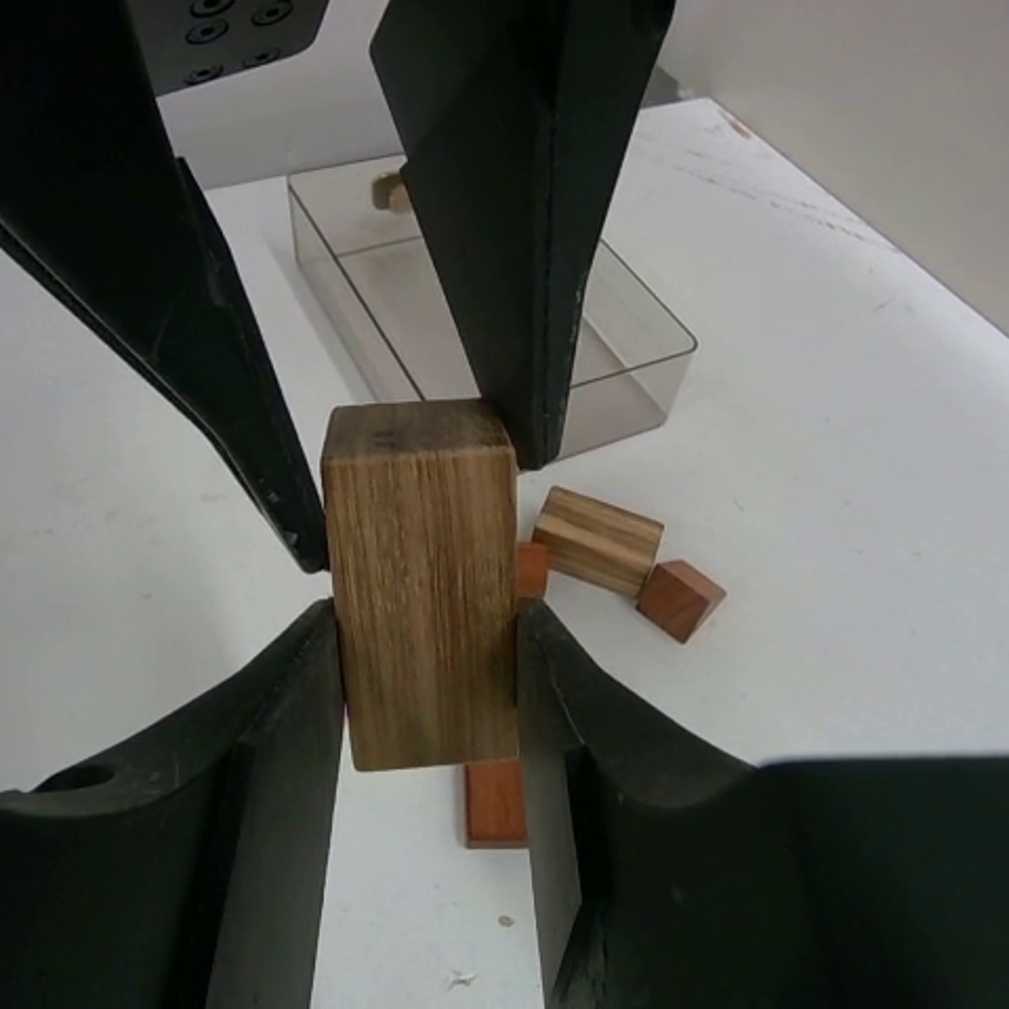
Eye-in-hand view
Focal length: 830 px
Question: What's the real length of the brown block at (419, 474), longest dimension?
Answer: 64 mm

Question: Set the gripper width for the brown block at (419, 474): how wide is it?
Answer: 29 mm

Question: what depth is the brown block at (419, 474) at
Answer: 129 mm

